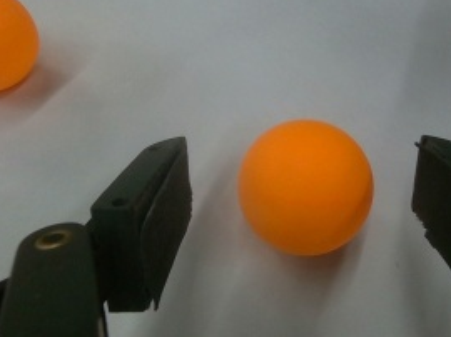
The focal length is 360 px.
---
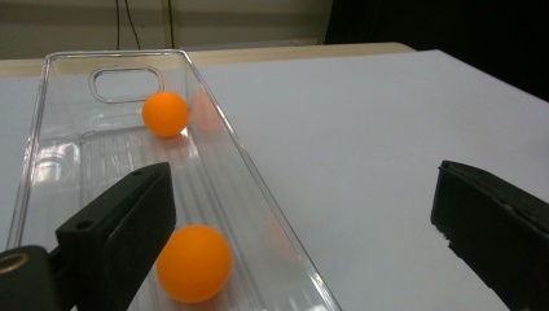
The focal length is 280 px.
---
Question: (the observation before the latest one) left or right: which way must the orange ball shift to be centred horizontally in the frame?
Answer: left

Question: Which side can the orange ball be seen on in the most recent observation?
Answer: left

